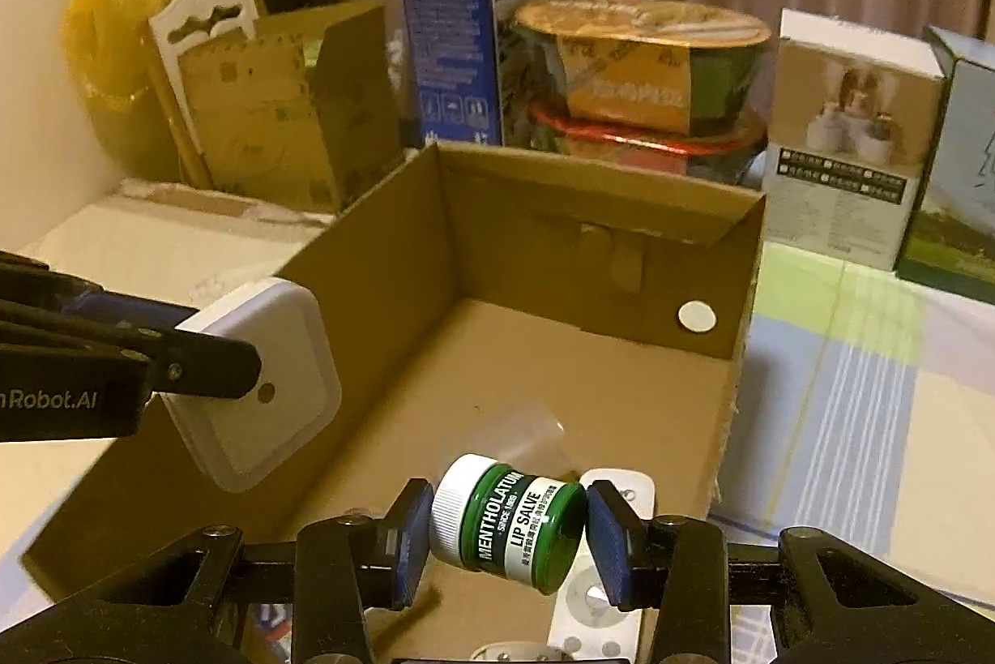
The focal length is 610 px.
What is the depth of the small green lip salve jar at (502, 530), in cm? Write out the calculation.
Real span ~ 2.3 cm
Opposite edges: (489, 573), (522, 473)
Span in the image = sqrt((522 - 489)**2 + (573 - 473)**2) = 105 px
Depth = focal length * real span / span in the image = 610 * 2.3 / 105 = 13.4 cm
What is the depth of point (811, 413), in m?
0.353
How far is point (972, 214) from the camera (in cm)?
37.2
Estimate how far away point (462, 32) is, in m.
0.461
